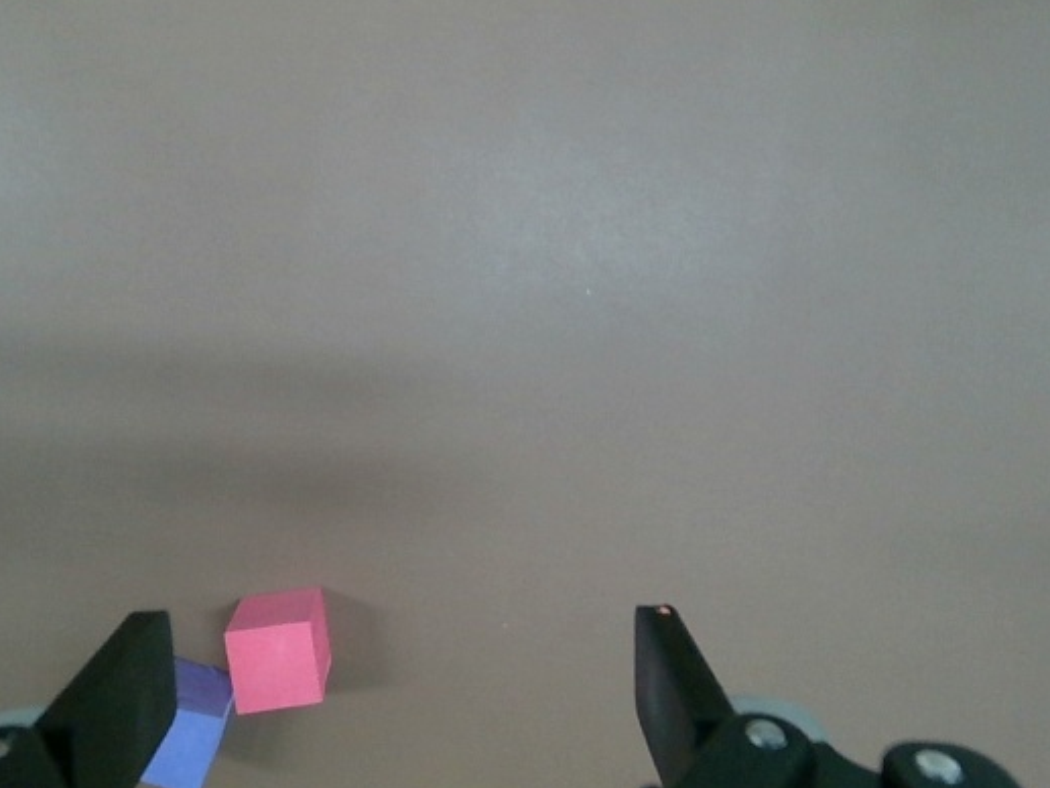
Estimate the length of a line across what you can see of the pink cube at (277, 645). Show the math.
True size ≈ 7.9 cm
Opposite edges: (271, 593), (285, 708)
Apparent size = √((285 - 271)² + (708 - 593)²) = 116 px
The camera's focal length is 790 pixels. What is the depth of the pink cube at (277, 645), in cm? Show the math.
Depth = focal length · true size / apparent size = 790 · 7.9 / 116 = 53.8 cm
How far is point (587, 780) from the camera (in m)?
0.600
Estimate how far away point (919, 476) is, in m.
0.584
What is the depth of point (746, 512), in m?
0.586
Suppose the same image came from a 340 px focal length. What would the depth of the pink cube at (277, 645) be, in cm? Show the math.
Depth = focal length · true size / apparent size = 340 · 7.9 / 116 = 23.2 cm
